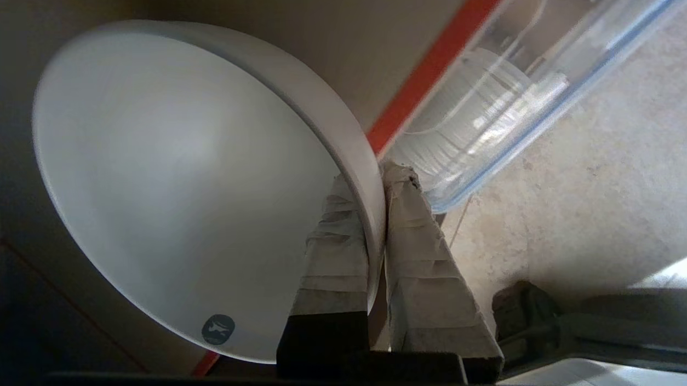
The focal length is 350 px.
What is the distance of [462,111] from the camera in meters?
0.306

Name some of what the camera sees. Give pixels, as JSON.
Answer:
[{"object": "clear plastic box", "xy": [518, 88]}, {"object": "dish", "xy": [173, 176]}]

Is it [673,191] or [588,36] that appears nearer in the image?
[588,36]

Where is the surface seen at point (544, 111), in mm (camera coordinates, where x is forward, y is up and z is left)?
(281, 66, -162)

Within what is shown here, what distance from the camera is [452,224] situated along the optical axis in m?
0.677

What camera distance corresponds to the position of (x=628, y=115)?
483 mm

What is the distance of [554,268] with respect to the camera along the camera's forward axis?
24.47 inches

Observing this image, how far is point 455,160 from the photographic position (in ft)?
1.056

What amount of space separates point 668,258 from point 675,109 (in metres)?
0.235

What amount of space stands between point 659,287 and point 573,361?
27.7cm

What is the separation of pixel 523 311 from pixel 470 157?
0.380 metres

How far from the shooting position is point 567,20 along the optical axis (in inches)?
9.98

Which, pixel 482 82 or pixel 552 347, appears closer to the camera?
pixel 482 82

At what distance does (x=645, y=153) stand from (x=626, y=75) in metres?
0.117

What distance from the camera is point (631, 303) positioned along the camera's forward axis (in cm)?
53.5

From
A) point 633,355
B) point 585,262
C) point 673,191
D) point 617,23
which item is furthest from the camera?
point 585,262

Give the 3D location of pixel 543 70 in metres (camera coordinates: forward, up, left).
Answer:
(0.267, 0.094, -0.154)

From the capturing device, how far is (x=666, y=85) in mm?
452
